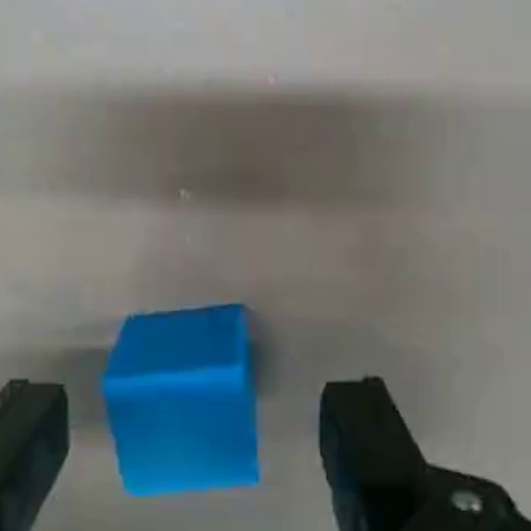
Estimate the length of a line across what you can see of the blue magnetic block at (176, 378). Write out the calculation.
True size ≈ 4.7 cm
Endpoints: (170, 311), (188, 490)
Size in pixels = sqrt((188 - 170)^2 + (490 - 311)^2) = 180 px
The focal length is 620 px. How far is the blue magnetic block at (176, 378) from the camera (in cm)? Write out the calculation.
Distance = focal length * true size / size in pixels = 620 * 4.7 / 180 = 16.2 cm
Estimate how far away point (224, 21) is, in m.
0.157
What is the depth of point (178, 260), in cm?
17.6
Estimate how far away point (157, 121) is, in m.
0.165
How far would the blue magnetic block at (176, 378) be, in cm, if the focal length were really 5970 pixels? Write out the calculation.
Distance = focal length * true size / size in pixels = 5970 * 4.7 / 180 = 155.9 cm
